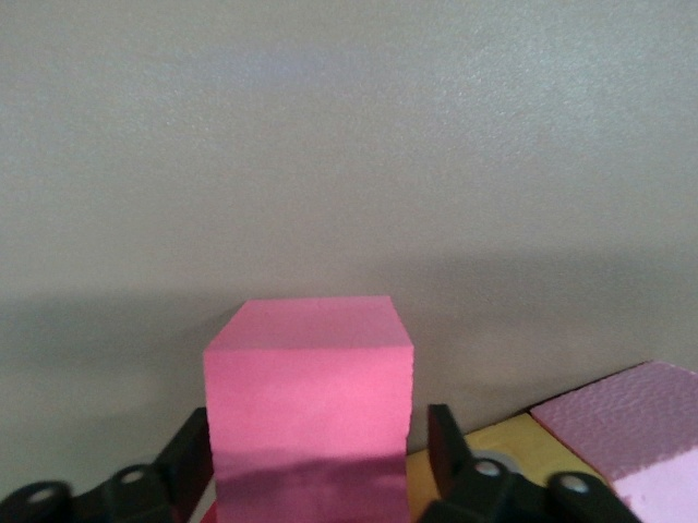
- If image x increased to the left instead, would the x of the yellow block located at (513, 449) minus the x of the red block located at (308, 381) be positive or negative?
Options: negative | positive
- negative
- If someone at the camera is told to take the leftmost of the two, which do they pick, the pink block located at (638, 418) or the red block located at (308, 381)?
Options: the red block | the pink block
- the red block
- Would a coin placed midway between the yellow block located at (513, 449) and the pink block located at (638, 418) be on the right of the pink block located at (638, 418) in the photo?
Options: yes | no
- no
